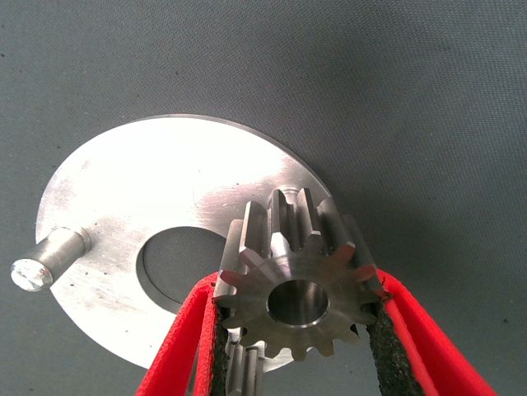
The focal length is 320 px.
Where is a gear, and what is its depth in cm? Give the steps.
Position in the image: (300, 296)
Edges: (246, 211), (333, 351)
Size in the image = √((333 − 246)² + (351 − 211)²) = 165 px
Real size ≈ 4.4 cm
Distance from the camera = focal length × real size ÷ size in the image = 320 × 4.4 ÷ 165 = 8.5 cm
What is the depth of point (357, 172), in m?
0.13
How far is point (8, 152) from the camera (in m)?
0.13
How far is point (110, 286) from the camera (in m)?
0.15
